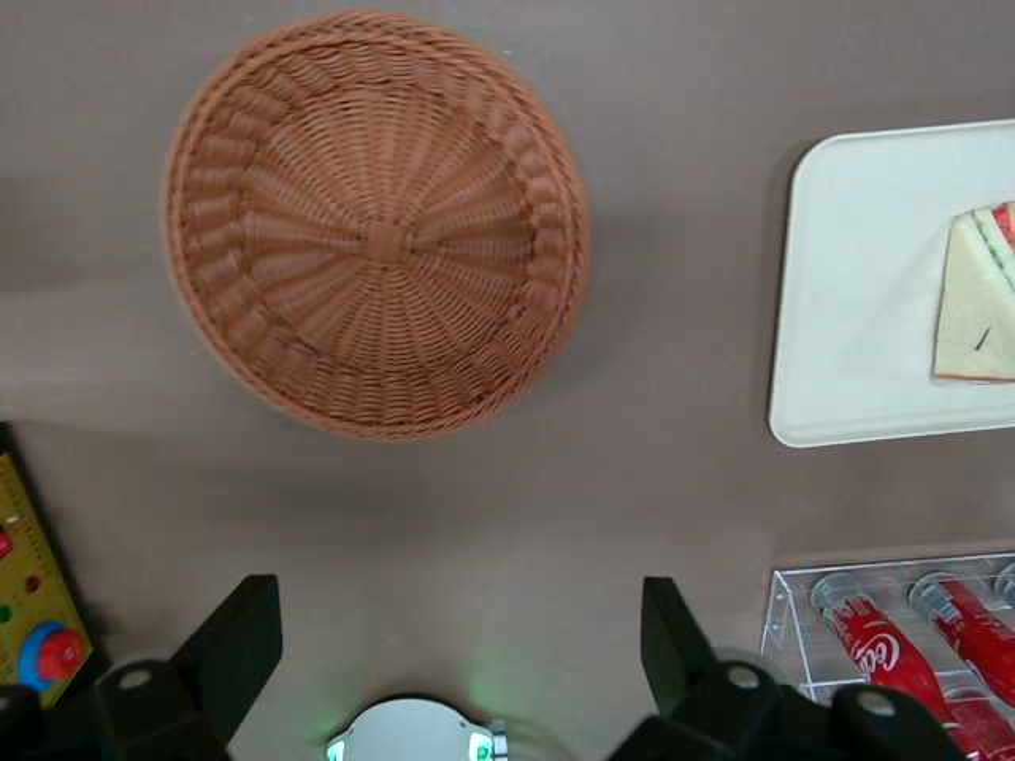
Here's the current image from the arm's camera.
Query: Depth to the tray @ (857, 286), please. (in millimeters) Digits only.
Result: 505
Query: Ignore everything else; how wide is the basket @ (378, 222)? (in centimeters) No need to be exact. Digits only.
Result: 29
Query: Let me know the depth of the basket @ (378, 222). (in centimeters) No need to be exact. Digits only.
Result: 46
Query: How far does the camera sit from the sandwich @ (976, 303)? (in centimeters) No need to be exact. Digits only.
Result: 52
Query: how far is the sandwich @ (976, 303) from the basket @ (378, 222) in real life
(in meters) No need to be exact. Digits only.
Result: 0.50
